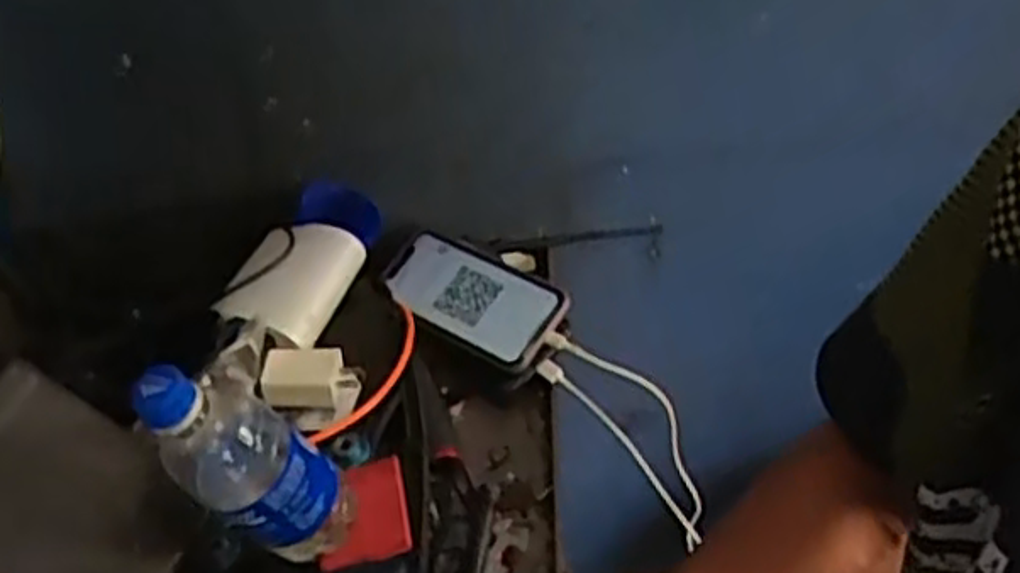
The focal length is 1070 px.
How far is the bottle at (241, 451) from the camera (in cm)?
60.7
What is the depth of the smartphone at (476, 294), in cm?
83.5
